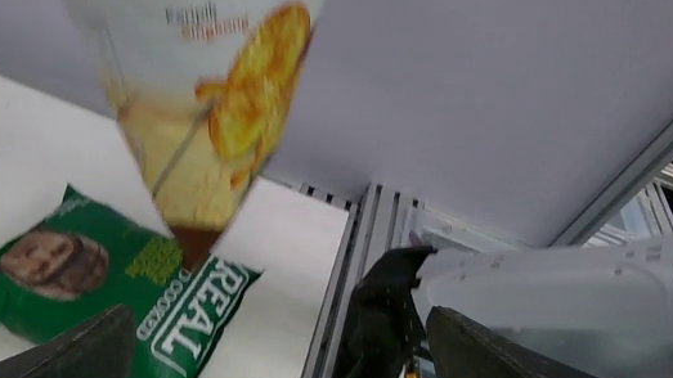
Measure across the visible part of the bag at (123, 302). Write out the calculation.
Actual span ≈ 22.3 cm
Edge pixels: (4, 246), (214, 346)
Span in the image = √((214 - 4)² + (346 - 246)²) = 233 px
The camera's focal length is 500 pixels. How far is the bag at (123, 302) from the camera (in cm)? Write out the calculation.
Distance from the camera = focal length · actual span / span in the image = 500 · 22.3 / 233 = 47.9 cm
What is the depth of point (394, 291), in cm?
42.9
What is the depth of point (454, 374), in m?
0.132
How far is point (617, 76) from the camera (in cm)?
57.8
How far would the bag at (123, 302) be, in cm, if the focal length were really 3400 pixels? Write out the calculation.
Distance from the camera = focal length · actual span / span in the image = 3400 · 22.3 / 233 = 325.4 cm
